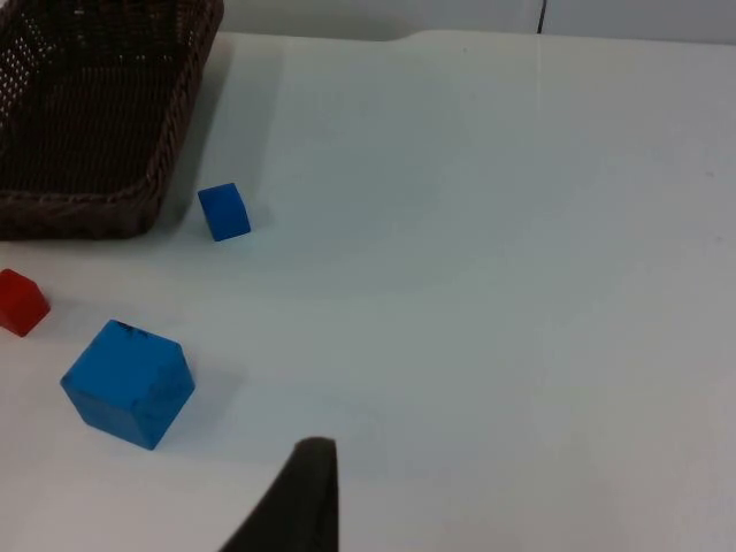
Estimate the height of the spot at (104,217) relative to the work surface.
3.8 centimeters
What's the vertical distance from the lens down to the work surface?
38.3 centimeters
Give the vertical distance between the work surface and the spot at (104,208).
4.8 centimeters
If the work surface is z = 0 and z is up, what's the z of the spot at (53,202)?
5.5 centimeters
